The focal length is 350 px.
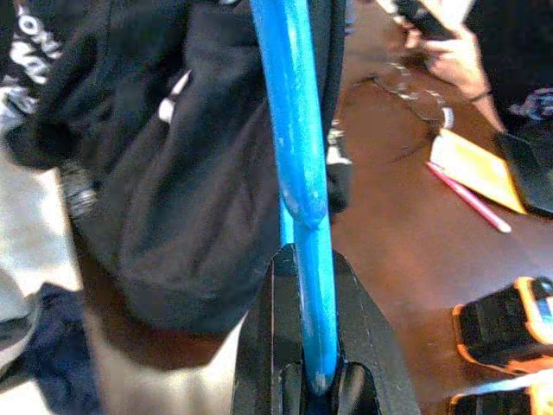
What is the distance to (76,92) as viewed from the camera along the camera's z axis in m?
0.23

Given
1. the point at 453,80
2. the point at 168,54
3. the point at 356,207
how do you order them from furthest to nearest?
the point at 453,80
the point at 356,207
the point at 168,54

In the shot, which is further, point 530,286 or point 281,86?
point 530,286

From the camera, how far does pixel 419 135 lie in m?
0.56

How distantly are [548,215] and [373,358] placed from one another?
0.64m

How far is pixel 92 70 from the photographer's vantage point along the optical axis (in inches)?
8.88

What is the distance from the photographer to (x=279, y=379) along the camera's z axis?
0.198ft

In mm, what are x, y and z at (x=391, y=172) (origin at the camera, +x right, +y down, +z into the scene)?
(158, -38, 481)

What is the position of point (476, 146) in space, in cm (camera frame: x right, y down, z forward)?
(33.8, -9.1, 59.0)

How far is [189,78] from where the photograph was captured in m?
0.20

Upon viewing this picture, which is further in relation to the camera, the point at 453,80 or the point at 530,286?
the point at 453,80

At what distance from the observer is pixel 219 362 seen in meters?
0.28

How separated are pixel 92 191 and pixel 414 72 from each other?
0.62 meters

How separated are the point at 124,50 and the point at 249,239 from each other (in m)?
0.14

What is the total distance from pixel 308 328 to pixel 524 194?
2.041ft

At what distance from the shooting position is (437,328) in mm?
362

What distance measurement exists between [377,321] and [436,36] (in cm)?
71.3

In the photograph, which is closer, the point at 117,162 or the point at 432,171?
the point at 117,162

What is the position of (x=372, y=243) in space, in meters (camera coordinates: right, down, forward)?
(0.109, 0.049, 0.397)

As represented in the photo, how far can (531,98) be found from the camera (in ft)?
2.45

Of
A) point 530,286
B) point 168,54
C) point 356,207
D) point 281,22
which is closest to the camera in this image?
point 281,22

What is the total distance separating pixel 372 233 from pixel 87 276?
293 millimetres

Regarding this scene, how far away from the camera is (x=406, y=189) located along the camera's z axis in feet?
1.54
